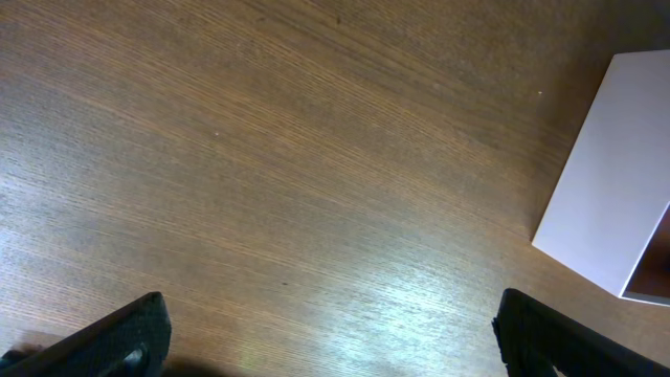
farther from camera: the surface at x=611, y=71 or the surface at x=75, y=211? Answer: surface at x=611, y=71
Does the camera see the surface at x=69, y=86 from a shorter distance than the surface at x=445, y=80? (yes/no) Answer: Yes
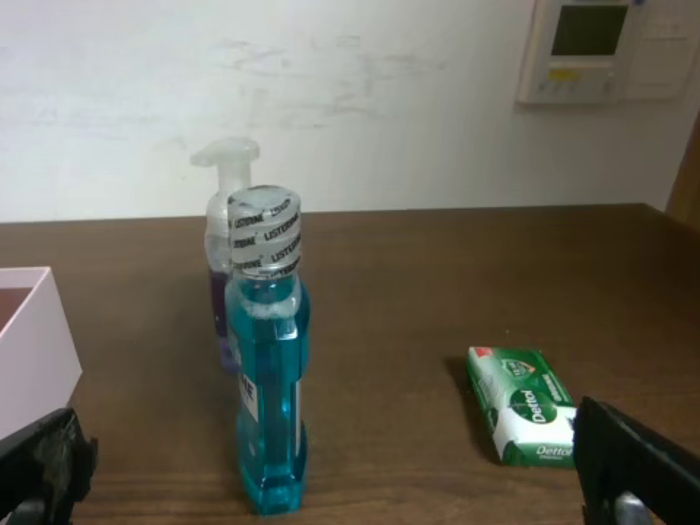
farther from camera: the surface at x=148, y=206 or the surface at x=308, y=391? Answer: surface at x=148, y=206
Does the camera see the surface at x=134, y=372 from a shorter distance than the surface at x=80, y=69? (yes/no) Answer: Yes
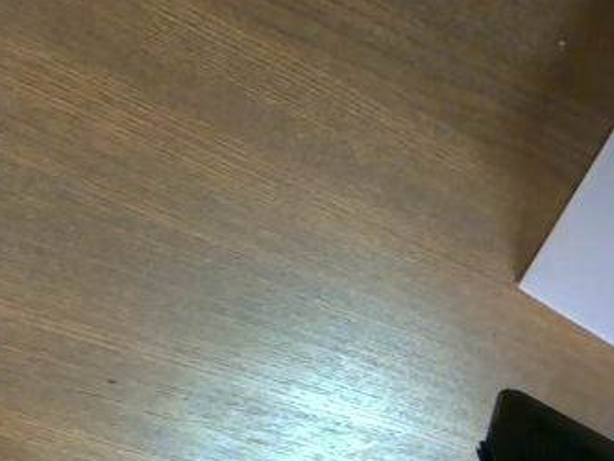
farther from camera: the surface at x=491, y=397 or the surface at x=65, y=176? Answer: surface at x=491, y=397
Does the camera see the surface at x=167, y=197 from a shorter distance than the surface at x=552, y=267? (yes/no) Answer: Yes
